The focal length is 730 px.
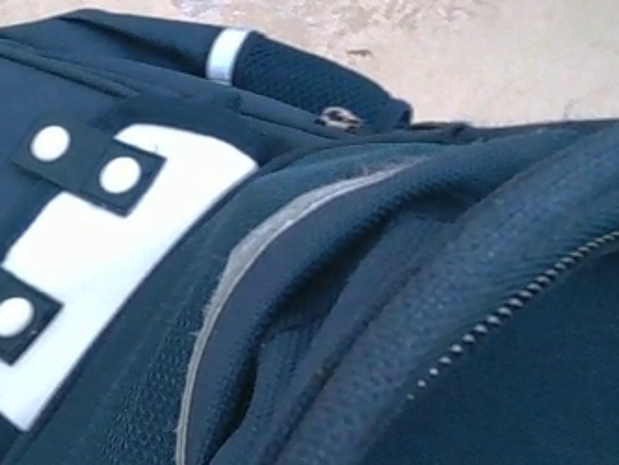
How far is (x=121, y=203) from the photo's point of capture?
0.804 feet

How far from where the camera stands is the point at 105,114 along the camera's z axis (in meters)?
0.270

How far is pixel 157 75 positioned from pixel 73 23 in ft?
0.240

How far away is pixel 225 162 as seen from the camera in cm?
24.8

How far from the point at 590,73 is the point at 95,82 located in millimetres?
258

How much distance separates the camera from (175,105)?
266 millimetres

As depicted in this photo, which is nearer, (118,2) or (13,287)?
(13,287)

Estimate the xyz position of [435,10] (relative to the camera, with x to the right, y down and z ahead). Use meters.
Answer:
(0.068, -0.123, 0.422)

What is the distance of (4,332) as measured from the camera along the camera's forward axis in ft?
0.735

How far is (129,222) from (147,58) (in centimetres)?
10.5

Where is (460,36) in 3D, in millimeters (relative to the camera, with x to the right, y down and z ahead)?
(79, -106, 412)

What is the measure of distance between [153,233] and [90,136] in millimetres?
55

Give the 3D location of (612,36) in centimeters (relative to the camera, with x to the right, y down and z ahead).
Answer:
(15.7, -10.3, 41.4)

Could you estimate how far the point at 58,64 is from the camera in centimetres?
28.5

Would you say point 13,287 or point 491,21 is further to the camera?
point 491,21

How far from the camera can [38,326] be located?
0.223m

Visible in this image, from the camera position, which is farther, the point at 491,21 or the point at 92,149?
the point at 491,21

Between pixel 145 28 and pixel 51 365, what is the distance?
16.5 cm

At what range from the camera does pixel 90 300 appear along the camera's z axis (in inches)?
8.91

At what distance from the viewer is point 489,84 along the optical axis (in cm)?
39.5

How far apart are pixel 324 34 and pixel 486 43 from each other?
0.086 m
